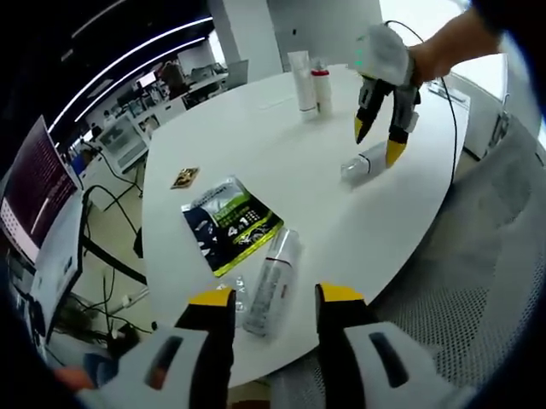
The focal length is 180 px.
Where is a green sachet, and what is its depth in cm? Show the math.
Position in the image: (229, 222)
Opposite edges: (197, 244), (261, 202)
Apparent span = sqrt((261 - 197)**2 + (244 - 202)**2) = 77 px
Actual span ~ 11.7 cm
Depth = focal length * actual span / apparent span = 180 * 11.7 / 77 = 27.4 cm
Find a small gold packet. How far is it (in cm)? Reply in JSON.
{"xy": [182, 177], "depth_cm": 37.7}
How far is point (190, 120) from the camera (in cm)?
69.2
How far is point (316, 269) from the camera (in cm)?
19.7
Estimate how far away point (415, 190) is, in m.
0.23
